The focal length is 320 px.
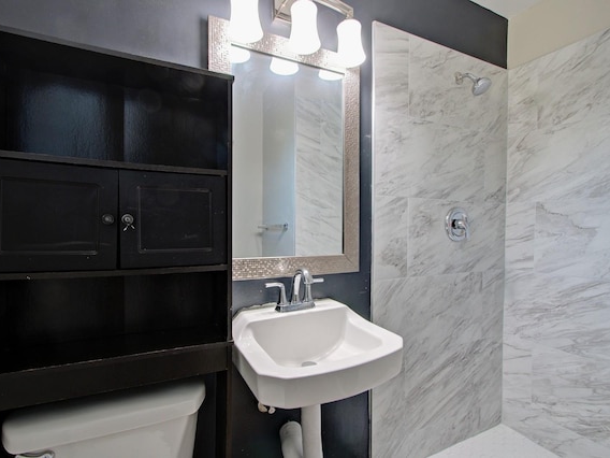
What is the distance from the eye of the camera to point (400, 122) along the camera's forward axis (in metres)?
1.47

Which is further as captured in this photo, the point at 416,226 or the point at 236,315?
the point at 416,226

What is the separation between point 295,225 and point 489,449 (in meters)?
1.60

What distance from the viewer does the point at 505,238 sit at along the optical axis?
6.04ft

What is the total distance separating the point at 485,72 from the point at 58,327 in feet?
7.24

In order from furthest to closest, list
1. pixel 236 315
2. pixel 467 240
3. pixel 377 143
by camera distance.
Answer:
pixel 467 240 → pixel 377 143 → pixel 236 315

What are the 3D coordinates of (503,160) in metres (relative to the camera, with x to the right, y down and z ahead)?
(1.14, -0.39, 1.82)

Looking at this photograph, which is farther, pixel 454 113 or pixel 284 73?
pixel 454 113

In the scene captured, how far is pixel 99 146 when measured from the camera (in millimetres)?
995

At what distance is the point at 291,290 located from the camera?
127 cm

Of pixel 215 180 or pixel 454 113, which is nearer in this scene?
pixel 215 180

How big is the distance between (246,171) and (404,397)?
128 cm

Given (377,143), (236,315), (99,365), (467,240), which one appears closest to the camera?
(99,365)

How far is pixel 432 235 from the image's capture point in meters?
1.58

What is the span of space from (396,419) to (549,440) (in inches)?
35.2

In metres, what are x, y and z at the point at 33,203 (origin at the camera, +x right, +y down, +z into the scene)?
(-0.64, -0.06, 0.76)

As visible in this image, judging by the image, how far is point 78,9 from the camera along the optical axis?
977 mm

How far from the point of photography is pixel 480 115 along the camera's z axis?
1716 mm

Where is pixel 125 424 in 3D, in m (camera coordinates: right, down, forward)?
(-0.47, 0.51, 0.84)

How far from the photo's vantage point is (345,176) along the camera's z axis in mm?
1366

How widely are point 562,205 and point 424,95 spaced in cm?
90

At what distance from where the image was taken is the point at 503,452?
166 cm

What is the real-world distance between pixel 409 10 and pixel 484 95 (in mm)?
614
